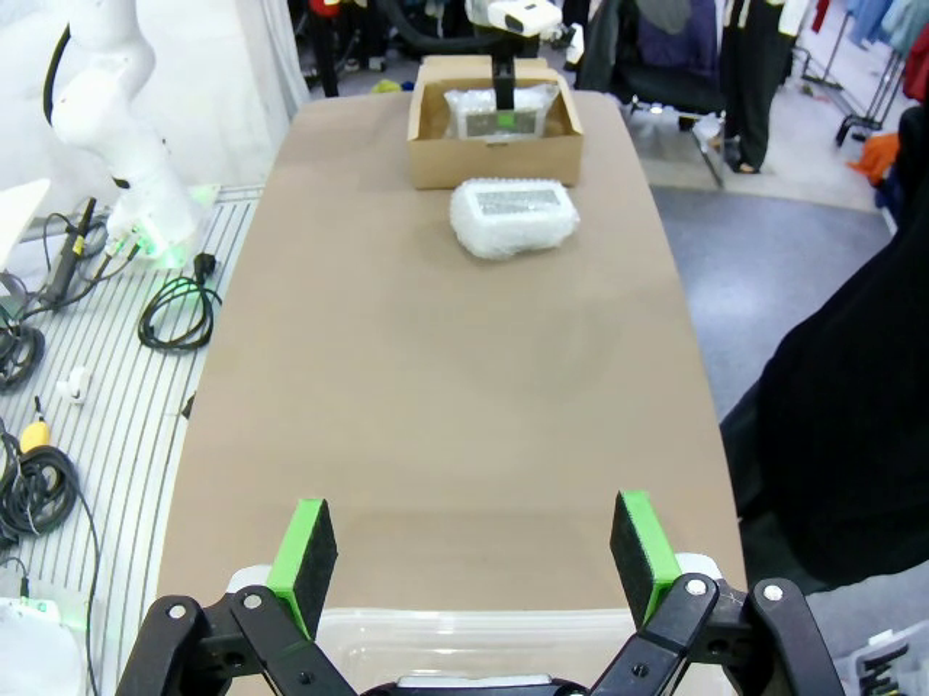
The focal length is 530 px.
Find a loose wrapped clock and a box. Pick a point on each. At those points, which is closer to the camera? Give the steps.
Loose wrapped clock: at (511, 218), depth ≈ 62.0 cm
Box: at (494, 158), depth ≈ 70.1 cm
Depths: 62.0 < 70.1
Answer: loose wrapped clock
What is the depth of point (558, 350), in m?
0.592
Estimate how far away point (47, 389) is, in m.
0.735
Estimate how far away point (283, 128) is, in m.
1.983
